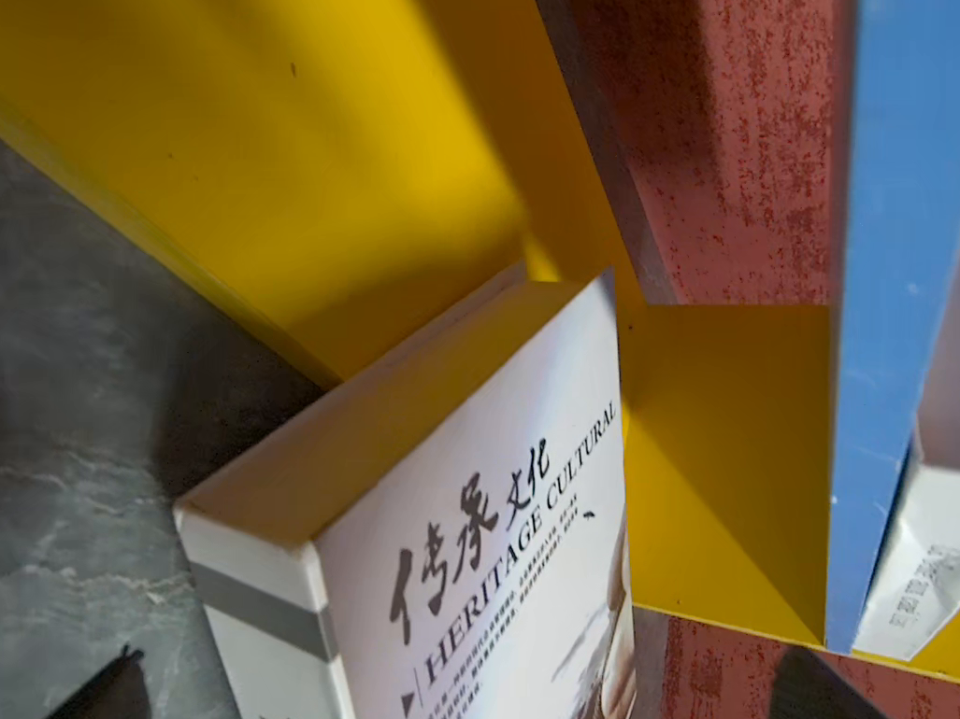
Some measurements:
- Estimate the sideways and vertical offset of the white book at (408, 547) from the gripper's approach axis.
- 12 mm to the left, 20 mm down
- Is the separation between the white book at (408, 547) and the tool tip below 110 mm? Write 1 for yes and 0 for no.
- 1
